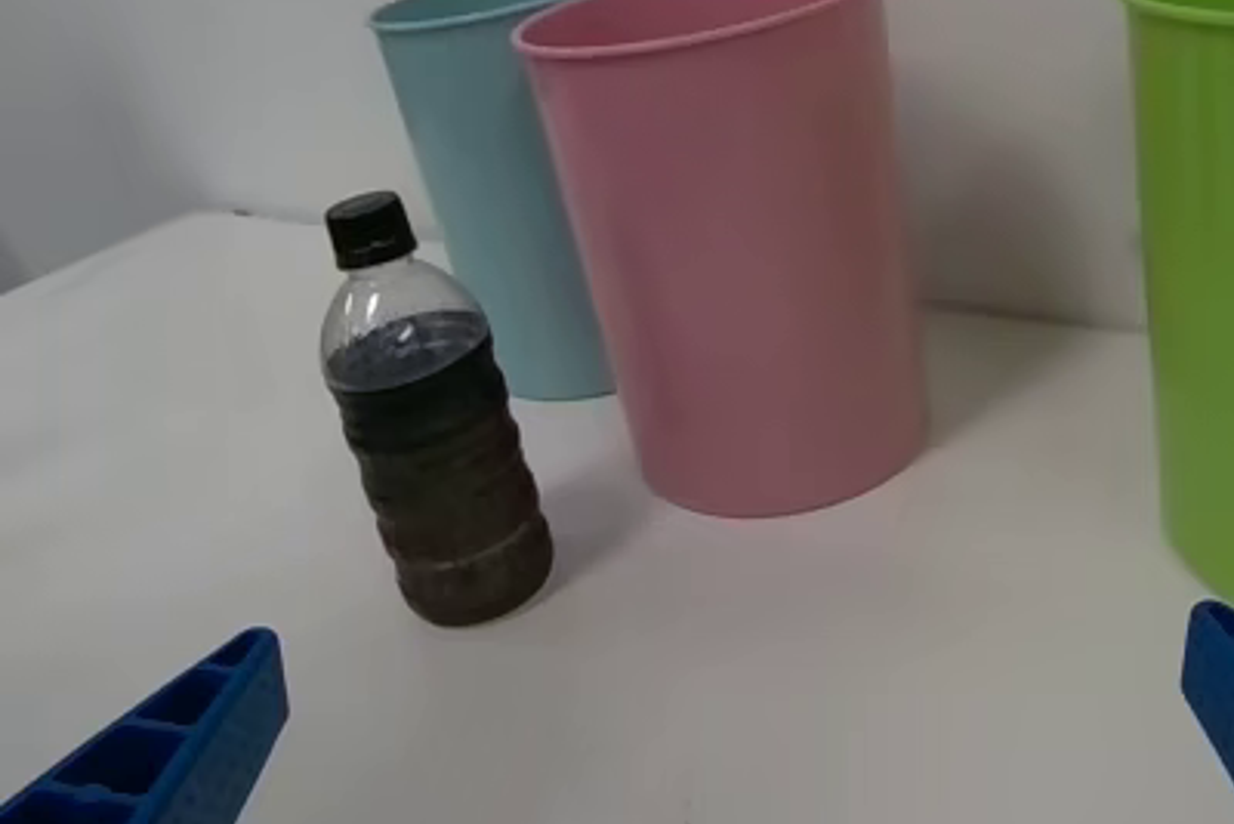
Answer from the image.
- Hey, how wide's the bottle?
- 65 mm
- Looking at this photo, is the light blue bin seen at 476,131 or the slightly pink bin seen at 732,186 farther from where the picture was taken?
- the light blue bin
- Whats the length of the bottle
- 184 mm
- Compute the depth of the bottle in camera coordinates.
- 467 mm
